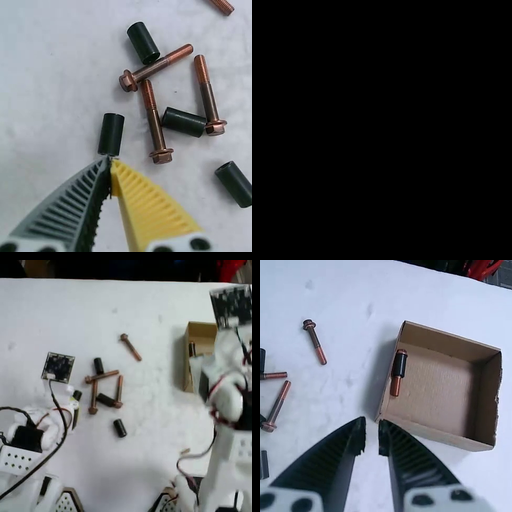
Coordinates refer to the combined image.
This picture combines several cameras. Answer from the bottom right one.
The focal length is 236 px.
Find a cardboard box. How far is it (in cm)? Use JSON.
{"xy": [434, 430], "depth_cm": 29.4}
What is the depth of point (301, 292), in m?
0.389
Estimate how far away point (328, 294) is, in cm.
39.4
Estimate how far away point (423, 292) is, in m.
0.422
